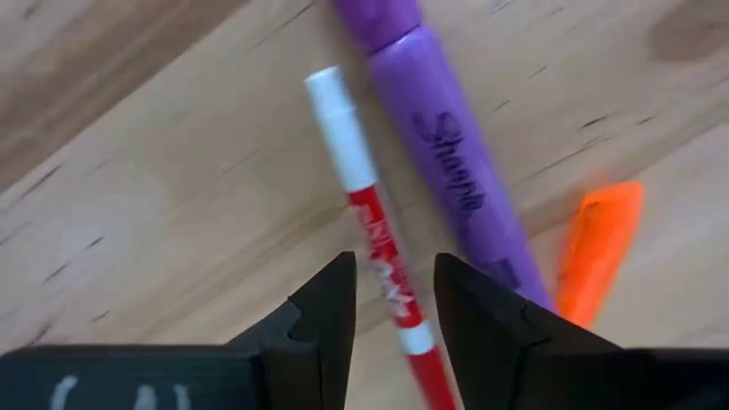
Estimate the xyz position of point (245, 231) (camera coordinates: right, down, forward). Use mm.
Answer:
(-35, 7, 107)

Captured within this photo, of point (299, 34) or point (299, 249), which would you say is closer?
point (299, 34)

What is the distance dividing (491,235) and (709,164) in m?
0.08

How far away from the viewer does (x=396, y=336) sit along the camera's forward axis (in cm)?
13.0

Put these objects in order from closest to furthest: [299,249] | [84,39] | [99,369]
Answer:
1. [99,369]
2. [84,39]
3. [299,249]

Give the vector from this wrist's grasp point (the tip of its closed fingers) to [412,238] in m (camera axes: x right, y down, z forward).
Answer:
(0.004, -0.010, 0.005)

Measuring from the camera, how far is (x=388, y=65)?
8.4cm

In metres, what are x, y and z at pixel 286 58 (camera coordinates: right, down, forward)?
(-0.020, -0.036, 0.089)

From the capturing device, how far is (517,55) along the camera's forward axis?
9.5 cm

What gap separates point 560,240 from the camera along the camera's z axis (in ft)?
0.40

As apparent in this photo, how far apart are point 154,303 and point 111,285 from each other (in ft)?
0.04

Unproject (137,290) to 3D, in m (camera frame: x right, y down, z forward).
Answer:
(-0.070, 0.025, 0.111)

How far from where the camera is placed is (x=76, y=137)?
91 millimetres

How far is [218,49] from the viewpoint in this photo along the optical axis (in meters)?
0.09

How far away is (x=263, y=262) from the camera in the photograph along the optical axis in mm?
112

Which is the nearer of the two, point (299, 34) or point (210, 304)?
point (299, 34)

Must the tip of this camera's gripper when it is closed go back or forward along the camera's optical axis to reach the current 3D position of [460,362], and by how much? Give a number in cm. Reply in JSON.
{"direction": "back", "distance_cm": 2.5}

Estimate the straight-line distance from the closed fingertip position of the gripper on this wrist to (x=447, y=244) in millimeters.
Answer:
18

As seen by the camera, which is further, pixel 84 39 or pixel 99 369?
pixel 84 39

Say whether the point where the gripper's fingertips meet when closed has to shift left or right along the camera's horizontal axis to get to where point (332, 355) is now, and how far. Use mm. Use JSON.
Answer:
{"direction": "left", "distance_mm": 17}

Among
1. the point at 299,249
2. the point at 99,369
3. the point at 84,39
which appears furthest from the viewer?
the point at 299,249

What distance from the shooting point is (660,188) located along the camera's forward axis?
0.385 feet

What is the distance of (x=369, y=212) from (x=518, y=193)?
49 mm

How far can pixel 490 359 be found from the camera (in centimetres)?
7.1

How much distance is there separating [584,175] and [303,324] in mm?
96

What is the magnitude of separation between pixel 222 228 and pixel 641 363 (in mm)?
98

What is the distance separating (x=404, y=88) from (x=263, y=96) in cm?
3.5
